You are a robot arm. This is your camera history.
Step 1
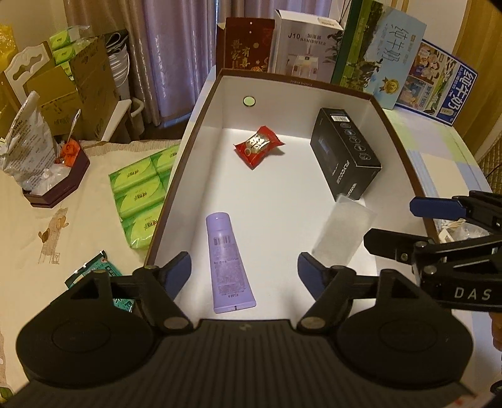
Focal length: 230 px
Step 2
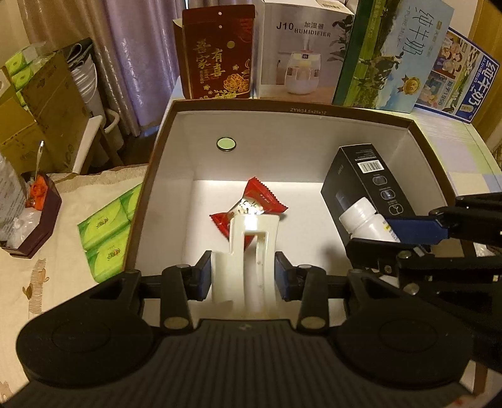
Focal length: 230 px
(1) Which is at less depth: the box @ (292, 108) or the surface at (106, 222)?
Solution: The box @ (292, 108).
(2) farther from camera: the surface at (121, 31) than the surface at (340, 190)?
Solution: Yes.
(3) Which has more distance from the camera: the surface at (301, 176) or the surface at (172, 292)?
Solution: The surface at (301, 176).
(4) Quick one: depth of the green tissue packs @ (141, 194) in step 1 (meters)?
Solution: Roughly 0.533 m.
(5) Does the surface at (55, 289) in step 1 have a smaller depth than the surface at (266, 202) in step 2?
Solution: No.
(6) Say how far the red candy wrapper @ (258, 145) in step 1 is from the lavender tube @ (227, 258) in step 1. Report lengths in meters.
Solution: Roughly 0.179 m.
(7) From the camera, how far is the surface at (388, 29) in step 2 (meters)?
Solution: Roughly 0.236 m.
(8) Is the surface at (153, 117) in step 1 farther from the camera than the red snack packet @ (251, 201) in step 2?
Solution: Yes.
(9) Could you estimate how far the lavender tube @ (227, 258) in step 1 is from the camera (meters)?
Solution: Roughly 0.249 m.
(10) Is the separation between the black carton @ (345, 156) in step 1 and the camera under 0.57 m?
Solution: Yes.
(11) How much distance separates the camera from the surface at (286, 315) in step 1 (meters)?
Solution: Roughly 0.234 m.
